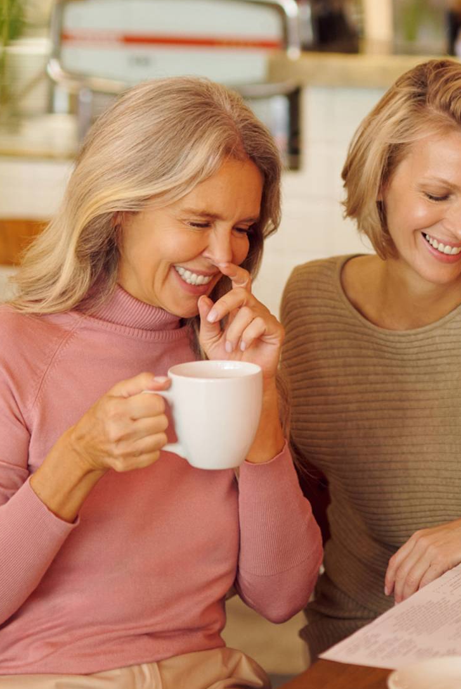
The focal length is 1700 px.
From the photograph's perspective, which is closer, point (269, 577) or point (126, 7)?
point (269, 577)

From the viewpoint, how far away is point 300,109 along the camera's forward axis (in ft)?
13.1

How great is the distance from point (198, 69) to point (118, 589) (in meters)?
2.59

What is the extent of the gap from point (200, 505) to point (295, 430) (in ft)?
1.06

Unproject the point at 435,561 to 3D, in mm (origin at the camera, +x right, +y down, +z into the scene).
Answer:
(199, 210, 1655)

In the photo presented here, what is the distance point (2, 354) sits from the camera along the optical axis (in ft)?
5.47

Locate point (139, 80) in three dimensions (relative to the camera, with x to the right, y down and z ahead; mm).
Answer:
(-226, -658, 4195)

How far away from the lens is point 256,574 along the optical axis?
5.70 ft

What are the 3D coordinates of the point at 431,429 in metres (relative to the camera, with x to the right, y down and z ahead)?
(0.23, 0.10, 1.95)

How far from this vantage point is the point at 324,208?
4009mm

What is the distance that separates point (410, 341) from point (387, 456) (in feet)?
0.45

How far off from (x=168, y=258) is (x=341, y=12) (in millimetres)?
2472

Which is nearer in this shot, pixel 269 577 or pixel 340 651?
pixel 340 651

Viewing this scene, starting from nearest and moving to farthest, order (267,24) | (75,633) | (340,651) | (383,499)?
(340,651)
(75,633)
(383,499)
(267,24)

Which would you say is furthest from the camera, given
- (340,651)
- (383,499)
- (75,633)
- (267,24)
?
(267,24)

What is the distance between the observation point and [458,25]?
4081 millimetres

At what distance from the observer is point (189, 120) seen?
1682mm

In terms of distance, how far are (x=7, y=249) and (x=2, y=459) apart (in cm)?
195

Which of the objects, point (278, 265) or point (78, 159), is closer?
point (78, 159)

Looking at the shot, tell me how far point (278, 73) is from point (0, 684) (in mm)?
2534

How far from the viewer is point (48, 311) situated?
5.64 ft

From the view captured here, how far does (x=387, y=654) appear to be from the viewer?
133 cm

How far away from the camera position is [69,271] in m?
1.71
